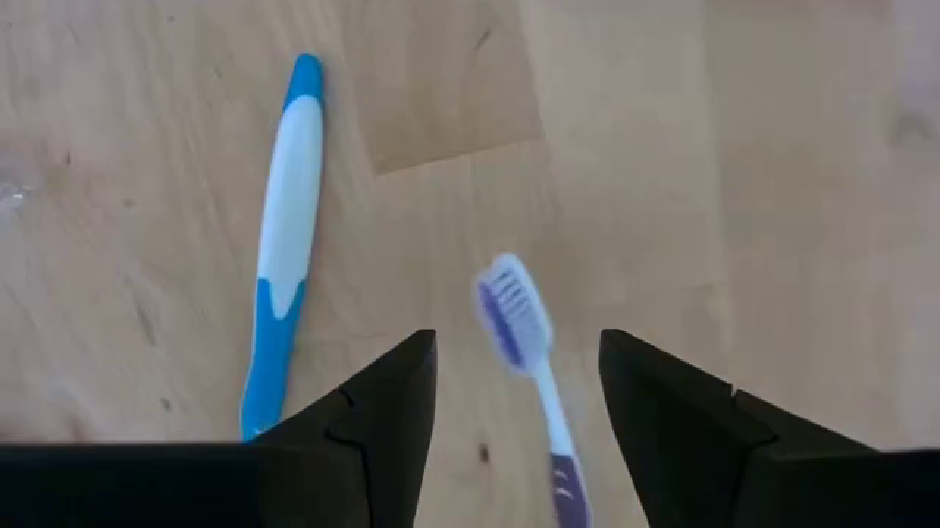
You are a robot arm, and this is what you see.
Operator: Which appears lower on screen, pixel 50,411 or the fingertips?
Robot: pixel 50,411
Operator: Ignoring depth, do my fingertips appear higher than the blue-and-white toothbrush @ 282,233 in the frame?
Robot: no
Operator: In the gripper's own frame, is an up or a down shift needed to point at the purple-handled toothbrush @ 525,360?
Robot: down
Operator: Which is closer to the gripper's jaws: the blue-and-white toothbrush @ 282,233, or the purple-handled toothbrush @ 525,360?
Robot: the purple-handled toothbrush
